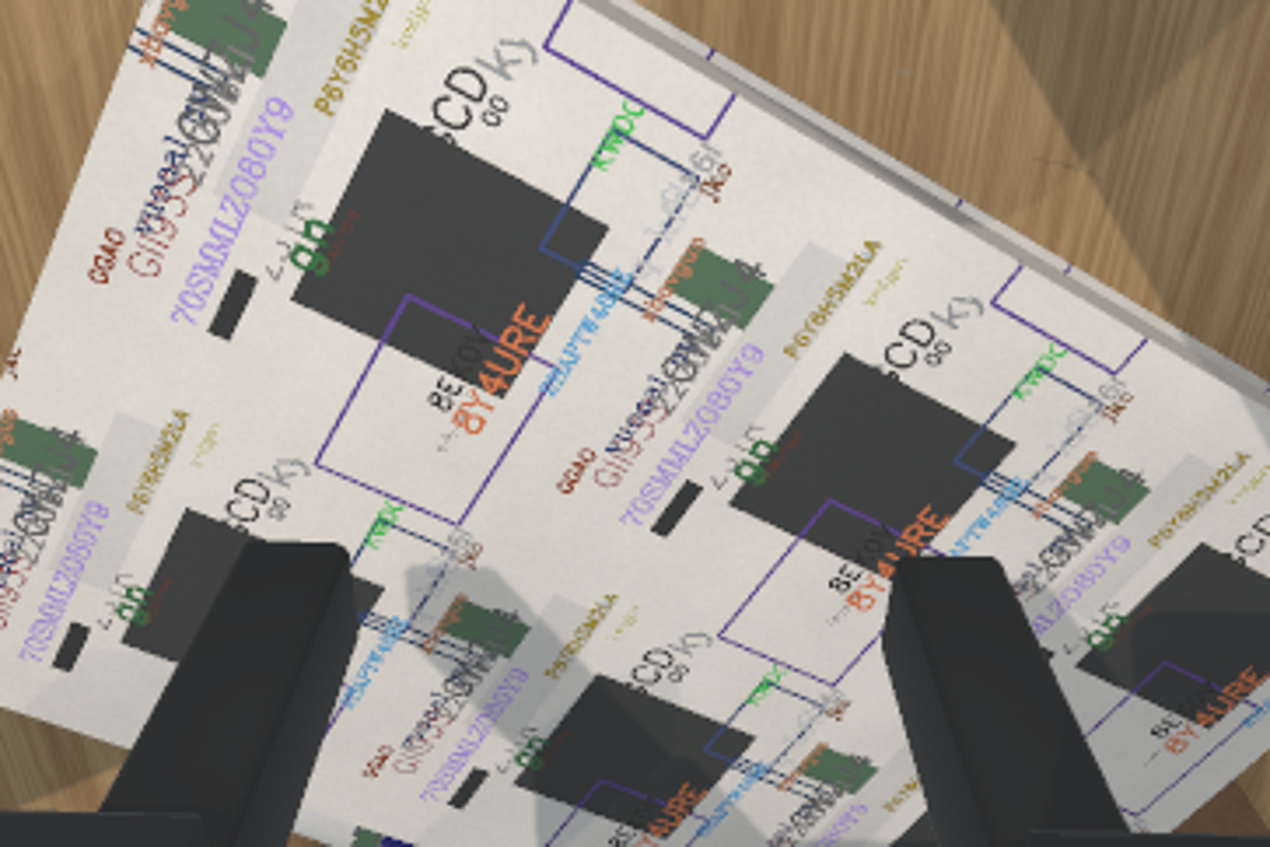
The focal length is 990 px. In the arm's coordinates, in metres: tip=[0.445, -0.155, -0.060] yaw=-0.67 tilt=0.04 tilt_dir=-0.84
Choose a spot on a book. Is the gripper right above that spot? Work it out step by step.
Book: at (617, 435)
Where the gripper would land: (617, 493)
Error right in the picture ≈ 0.000 m
Error up in the picture ≈ 0.009 m
Picture right, in the arm's axes = (cos(yaw), sin(yaw)) = (cos(-0.67), sin(-0.67)) = (0.784, -0.621)
Picture up, in the arm's axes = (-sin(yaw), cos(yaw)) = (0.621, 0.784)
Move = error right · picture right + error up · picture up = 0.000 · (0.784, -0.621) + 0.009 · (0.621, 0.784) = (0.006, 0.007) m
Target = tip + move = (0.445, -0.155) + (0.006, 0.007) = (0.451, -0.148) m
Distance to move = √(0.006² + 0.007²) = 0.009 m
Lined up (within 0.02 m)? 0.009 < 0.02, so yes
